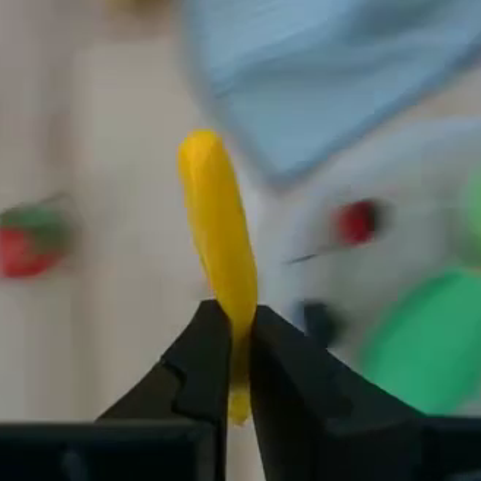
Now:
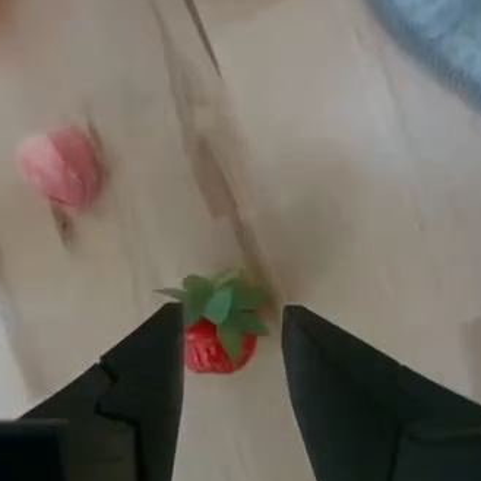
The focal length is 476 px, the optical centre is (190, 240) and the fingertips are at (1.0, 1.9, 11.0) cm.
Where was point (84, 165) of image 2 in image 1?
out of view
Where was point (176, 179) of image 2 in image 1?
[31, 135]
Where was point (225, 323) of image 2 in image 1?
[36, 235]
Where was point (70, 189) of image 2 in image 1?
out of view
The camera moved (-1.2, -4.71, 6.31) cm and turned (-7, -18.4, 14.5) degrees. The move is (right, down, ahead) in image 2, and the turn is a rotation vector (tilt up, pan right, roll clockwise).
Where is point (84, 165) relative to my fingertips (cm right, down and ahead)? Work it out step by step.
Same point in image 1: out of view, so can't triangulate
Depth: about 18.4 cm
Right of the camera = (x - centre x) * depth / focal length = (84 - 190) * 18.4 / 476 = -4.1 cm
Down from the camera = (y - centre y) * depth / focal length = (165 - 240) * 18.4 / 476 = -2.9 cm
From the fingertips = (right, down, depth) - fingertips = (-4.1, -2.9, 18.4) - (1.0, 1.9, 11.0) = (-5.1, -4.8, 7.4) cm
Between the fingers? no
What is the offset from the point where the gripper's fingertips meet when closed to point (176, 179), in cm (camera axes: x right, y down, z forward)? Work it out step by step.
Same point in image 1: (31, 135)
Lens distortion: small
Corrected for the turn = (31, 135) rotated by (7, 18.4, -14.5) degrees = (158, 104)
Disparity in y = 104 - 179 = -75 px
Pixels from centre = 104 - 240 = -136 px
Depth = (focal length * move down - pixels from centre * move ahead) / disparity = (476 * (-4.71) - (-136) * 6.31) / (-75) = (-2241.96 - (-858.16)) / (-75) = -1383.8 / (-75) = 18.5 cm
Right of the camera = (x - centre x) * depth / focal length = (176 - 190) * 18.5 / 476 = -0.5 cm
Down from the camera = (y - centre y) * depth / focal length = (179 - 240) * 18.5 / 476 = -2.4 cm
From the fingertips = (right, down, depth) - fingertips = (-0.5, -2.4, 18.5) - (1.0, 1.9, 11.0) = (-1.5, -4.3, 7.5) cm
Between the fingers? no
